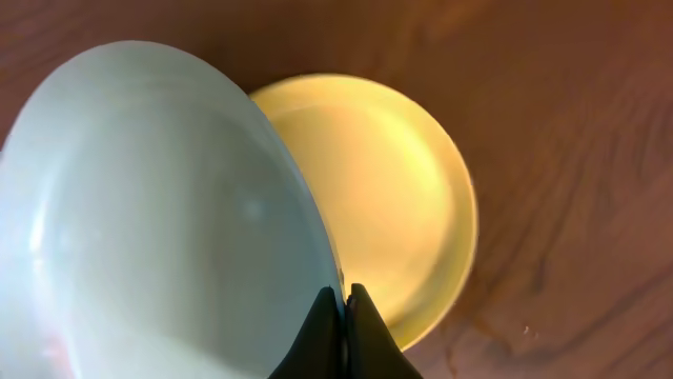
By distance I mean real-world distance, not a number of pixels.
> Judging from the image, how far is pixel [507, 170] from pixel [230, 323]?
Around 21.0 centimeters, point to point.
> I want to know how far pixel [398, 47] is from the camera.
Around 26.9 centimeters.
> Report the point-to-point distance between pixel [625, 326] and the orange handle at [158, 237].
No orange handle in view, so I can't say.
